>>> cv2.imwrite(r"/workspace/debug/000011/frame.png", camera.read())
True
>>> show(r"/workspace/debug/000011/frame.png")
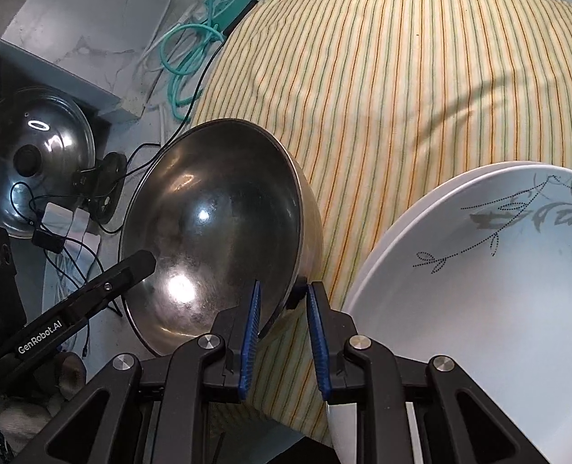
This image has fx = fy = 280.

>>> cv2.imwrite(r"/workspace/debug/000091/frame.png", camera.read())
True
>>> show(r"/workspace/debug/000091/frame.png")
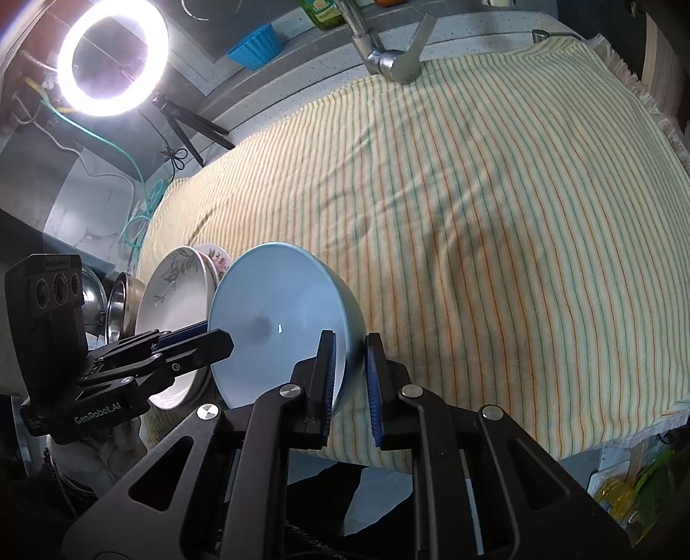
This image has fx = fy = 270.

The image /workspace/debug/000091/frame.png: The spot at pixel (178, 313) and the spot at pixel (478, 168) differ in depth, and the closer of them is the spot at pixel (478, 168).
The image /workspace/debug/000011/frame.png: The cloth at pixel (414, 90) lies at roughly 16.3 centimetres from the camera.
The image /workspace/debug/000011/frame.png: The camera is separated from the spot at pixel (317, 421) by 16.2 centimetres.
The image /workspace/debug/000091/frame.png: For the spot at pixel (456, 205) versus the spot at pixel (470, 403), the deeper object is the spot at pixel (456, 205).
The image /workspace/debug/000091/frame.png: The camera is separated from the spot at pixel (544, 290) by 14.2 centimetres.
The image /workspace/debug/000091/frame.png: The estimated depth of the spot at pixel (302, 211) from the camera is 25.9 centimetres.
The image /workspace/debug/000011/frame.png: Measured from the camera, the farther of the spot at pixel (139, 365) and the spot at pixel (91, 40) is the spot at pixel (91, 40).
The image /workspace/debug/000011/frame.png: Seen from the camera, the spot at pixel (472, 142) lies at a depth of 14.1 centimetres.
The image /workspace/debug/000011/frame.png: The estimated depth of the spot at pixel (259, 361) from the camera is 19.4 centimetres.
